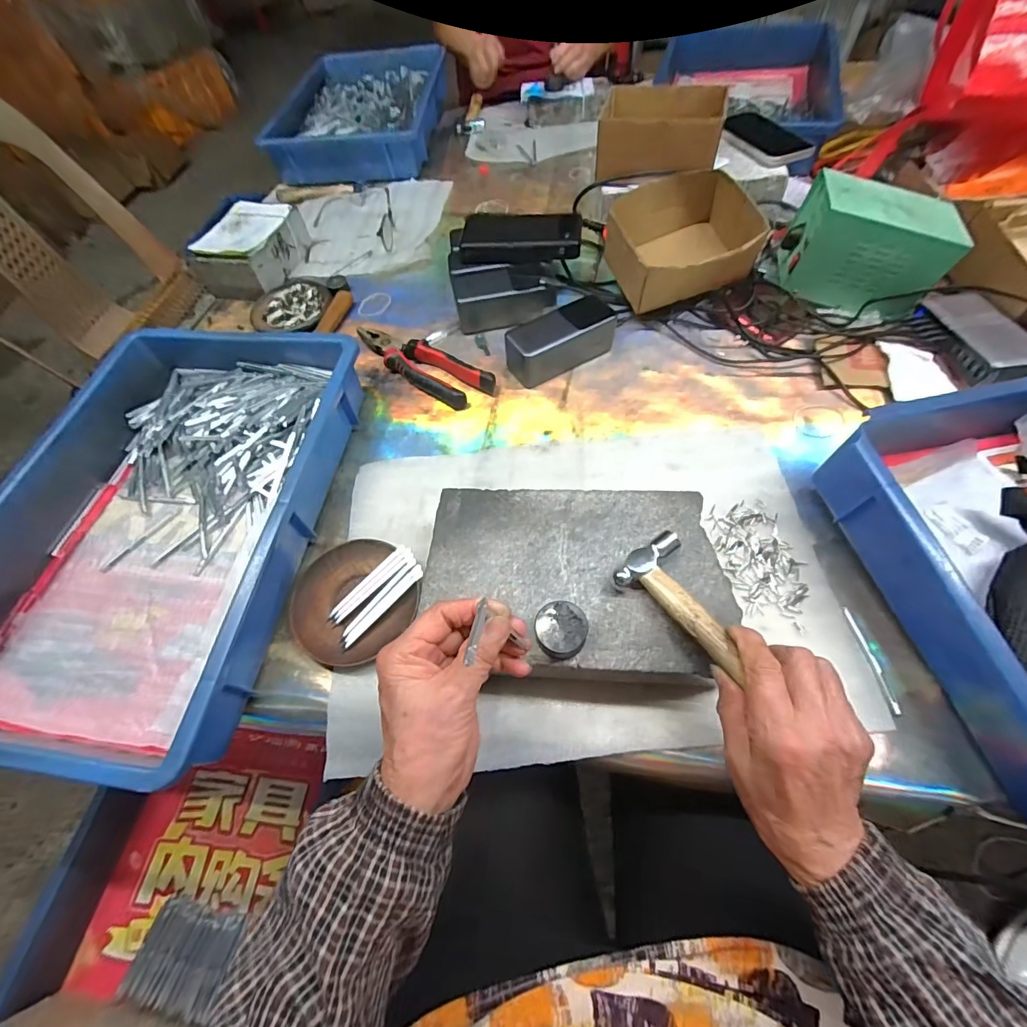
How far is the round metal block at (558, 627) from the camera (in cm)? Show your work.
Opposite edges: (561, 600), (561, 661)
Actual size parallel to the image plane ≈ 4.5 cm
Size in pixels = 661 − 600 = 61 px
Focal length ≈ 450 px
Distance = focal length × actual size / size in pixels = 450 × 4.5 / 61 = 33.2 cm
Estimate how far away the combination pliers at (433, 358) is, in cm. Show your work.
Opposite edges: (357, 329), (494, 394)
Actual size parallel to the image plane ≈ 18.9 cm
Size in pixels = √((494 − 357)² + (394 − 329)²) = 152 px
Distance = focal length × actual size / size in pixels = 450 × 18.9 / 152 = 56.0 cm
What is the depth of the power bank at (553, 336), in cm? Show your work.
Opposite edges: (506, 366), (615, 314)
Actual size parallel to the image plane ≈ 14.5 cm
Size in pixels = √((615 − 506)² + (366 − 314)²) = 121 px
Distance = focal length × actual size / size in pixels = 450 × 14.5 / 121 = 53.9 cm
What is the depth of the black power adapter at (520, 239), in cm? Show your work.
Opposite edges: (459, 239), (581, 238)
Actual size parallel to the image plane ≈ 16.2 cm
Size in pixels = √((581 − 459)² + (239 − 238)²) = 122 px
Distance = focal length × actual size / size in pixels = 450 × 16.2 / 122 = 59.8 cm
